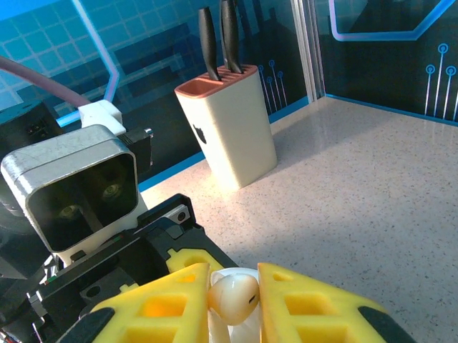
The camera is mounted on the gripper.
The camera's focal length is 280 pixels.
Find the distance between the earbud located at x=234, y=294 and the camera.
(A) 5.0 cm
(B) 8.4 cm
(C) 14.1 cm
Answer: (B) 8.4 cm
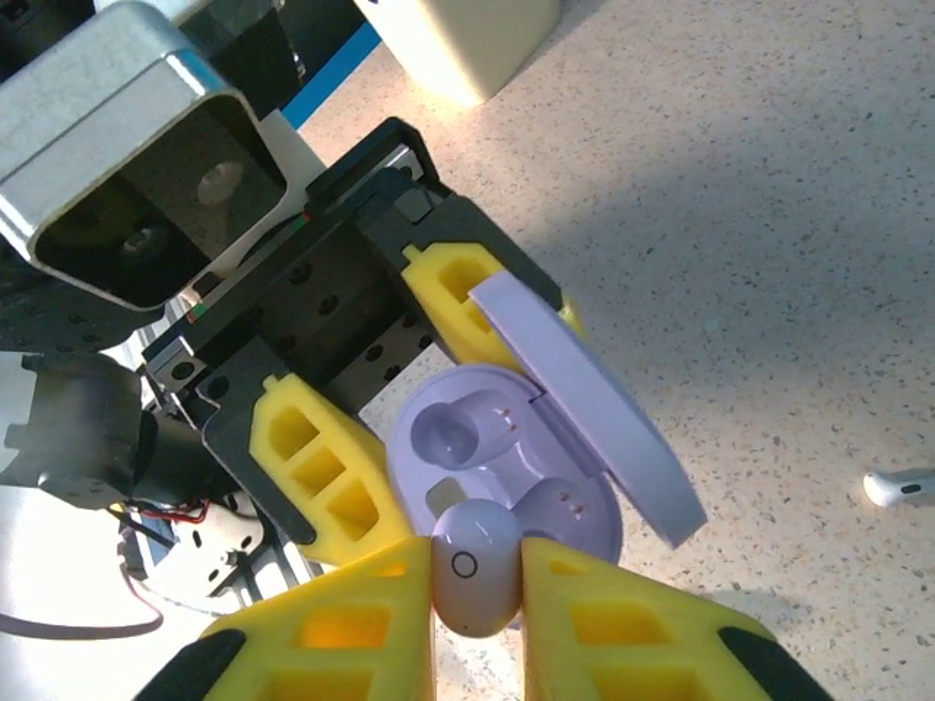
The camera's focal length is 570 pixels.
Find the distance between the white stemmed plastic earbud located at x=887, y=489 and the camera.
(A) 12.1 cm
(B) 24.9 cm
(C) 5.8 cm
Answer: (B) 24.9 cm
